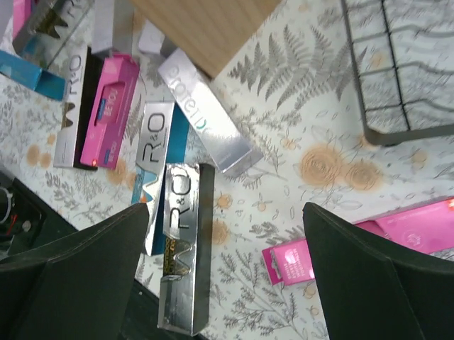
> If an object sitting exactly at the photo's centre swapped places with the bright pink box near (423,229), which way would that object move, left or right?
right
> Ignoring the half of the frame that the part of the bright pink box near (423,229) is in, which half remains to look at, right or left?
left
